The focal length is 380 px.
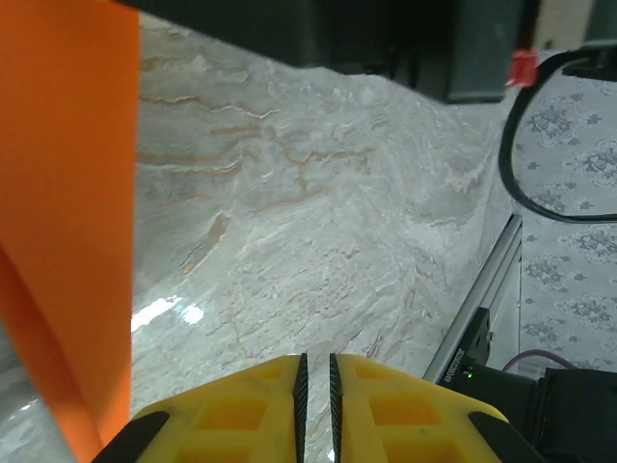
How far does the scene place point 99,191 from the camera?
9.5cm

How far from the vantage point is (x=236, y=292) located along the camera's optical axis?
5.42 inches

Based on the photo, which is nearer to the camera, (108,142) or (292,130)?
(108,142)

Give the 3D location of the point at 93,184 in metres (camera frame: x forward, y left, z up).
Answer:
(0.094, 0.055, 0.012)

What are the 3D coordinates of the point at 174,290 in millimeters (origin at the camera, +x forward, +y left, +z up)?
(117, 43, -18)

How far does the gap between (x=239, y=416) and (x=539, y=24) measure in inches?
3.03

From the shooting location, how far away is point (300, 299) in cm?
16.7

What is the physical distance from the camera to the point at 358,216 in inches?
7.81

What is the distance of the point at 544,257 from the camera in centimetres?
57.2

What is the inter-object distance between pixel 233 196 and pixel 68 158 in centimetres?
5.3

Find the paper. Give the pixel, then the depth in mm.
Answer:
[67, 194], 89 mm

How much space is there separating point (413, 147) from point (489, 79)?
200 mm

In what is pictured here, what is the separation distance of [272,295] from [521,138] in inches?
19.62

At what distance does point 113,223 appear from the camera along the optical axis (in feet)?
0.325

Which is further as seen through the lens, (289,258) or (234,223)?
(289,258)

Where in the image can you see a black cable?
(505, 153)

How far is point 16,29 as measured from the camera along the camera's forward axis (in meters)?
0.078

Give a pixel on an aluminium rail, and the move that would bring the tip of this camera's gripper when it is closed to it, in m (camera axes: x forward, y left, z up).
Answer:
[483, 288], offset (0.331, -0.191, -0.029)

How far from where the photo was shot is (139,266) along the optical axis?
0.353 feet

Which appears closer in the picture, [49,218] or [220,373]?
[49,218]
